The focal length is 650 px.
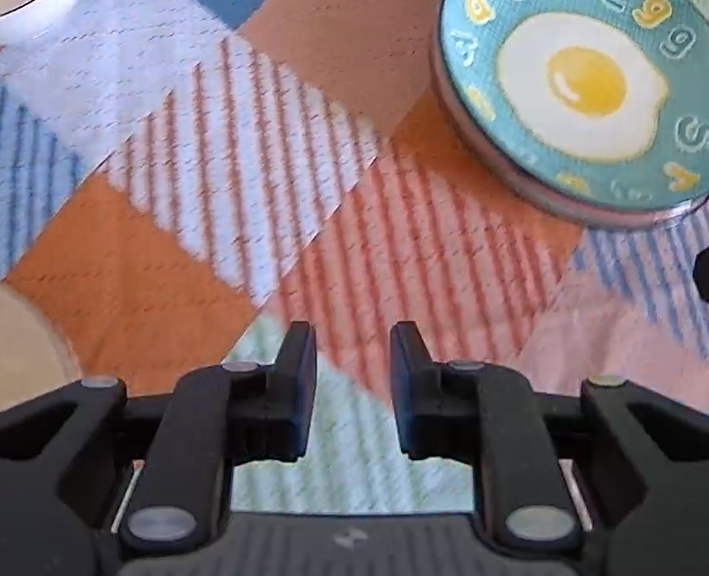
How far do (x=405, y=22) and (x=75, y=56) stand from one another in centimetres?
21.8

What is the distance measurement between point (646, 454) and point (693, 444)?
13mm

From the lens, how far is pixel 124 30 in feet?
1.236

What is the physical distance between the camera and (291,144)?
36.2 cm

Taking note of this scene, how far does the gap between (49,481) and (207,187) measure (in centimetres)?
29.6

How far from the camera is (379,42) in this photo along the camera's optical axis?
0.387m

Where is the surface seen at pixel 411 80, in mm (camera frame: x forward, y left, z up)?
(381, -36, 126)

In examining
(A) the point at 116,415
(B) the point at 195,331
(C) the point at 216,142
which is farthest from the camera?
(C) the point at 216,142

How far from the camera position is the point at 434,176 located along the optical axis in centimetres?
36.2

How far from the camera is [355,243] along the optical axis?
0.347 metres

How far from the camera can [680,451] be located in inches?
3.31

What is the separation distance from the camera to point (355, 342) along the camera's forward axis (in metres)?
0.331

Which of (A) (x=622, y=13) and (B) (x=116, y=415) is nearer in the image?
(B) (x=116, y=415)

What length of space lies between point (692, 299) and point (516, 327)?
117 mm

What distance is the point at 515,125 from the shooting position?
1.143 ft

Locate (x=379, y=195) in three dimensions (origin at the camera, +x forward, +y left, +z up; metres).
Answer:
(0.356, -0.014, 0.051)

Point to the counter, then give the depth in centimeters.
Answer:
(201, 103), 36.5 centimeters

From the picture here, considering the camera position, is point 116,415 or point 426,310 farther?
point 426,310
